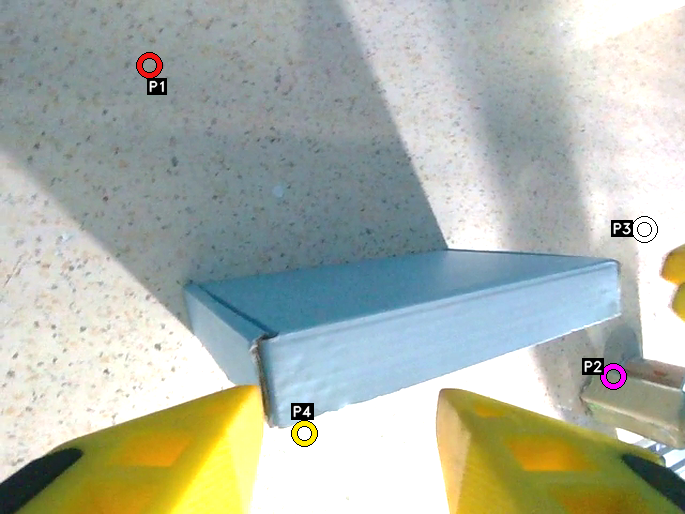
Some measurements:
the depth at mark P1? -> 0.228 meters
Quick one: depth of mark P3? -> 0.490 meters
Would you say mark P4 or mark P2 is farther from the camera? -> mark P2
